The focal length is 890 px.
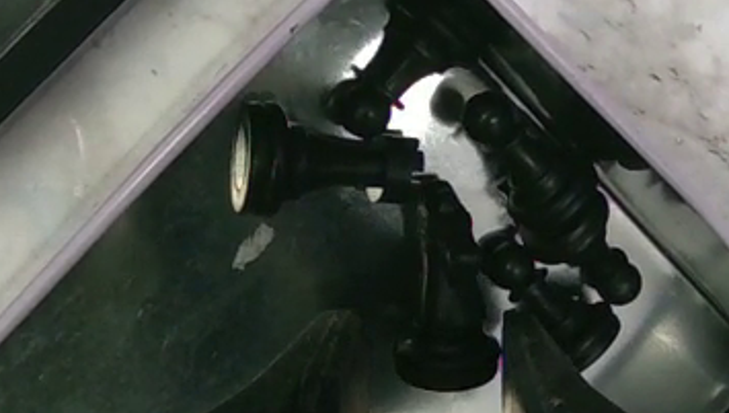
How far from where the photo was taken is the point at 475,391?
0.161 meters

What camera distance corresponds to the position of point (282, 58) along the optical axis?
142 mm

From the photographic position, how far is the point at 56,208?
0.480ft

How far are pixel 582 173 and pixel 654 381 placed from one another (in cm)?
4.9

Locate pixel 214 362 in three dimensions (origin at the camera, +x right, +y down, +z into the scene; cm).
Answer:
(-2.5, 2.6, 15.3)

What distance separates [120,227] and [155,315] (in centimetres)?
1.6

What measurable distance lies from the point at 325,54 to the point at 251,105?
0.057ft

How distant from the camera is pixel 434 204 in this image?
0.147 metres

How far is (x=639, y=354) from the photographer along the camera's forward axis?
0.163 meters

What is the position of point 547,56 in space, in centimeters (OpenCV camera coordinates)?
(2.8, -2.3, 13.4)

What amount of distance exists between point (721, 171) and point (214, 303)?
9.4 cm

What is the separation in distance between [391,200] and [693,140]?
0.058m

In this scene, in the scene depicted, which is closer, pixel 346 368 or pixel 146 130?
pixel 346 368

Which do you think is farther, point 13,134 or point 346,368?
point 13,134

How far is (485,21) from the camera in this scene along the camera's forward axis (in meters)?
0.132

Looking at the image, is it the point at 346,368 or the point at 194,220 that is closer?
the point at 346,368

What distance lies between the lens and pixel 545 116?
14.4 centimetres

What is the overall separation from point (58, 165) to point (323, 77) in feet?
0.143

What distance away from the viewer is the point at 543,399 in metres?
0.098

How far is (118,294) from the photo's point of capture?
0.149 metres

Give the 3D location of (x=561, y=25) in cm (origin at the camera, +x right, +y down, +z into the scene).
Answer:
(3.4, -3.1, 14.9)
